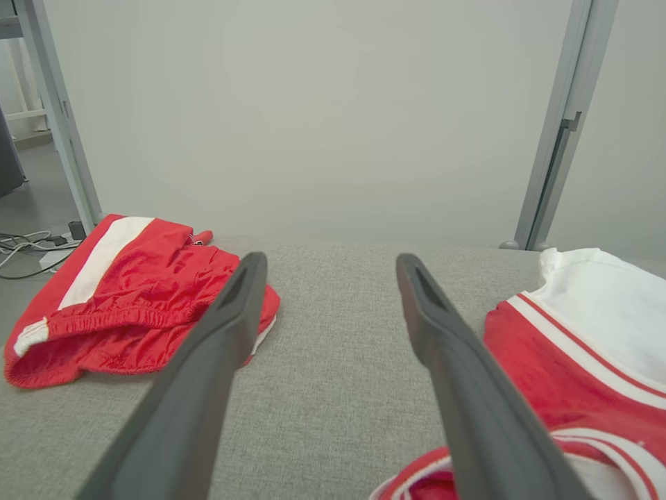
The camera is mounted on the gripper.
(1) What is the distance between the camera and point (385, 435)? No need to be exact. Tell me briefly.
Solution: About 0.21 metres.
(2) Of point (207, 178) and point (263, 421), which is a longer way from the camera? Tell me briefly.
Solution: Looks like point (207, 178).
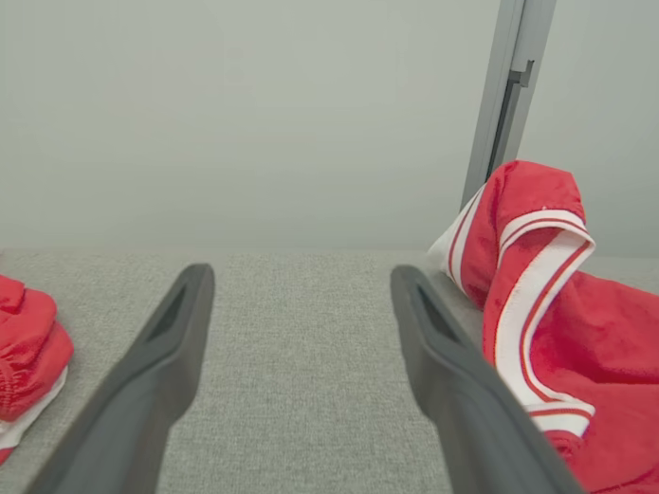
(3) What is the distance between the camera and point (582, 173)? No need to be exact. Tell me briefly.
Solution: About 0.68 metres.
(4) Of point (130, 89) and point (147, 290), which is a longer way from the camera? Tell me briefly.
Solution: Looks like point (130, 89).
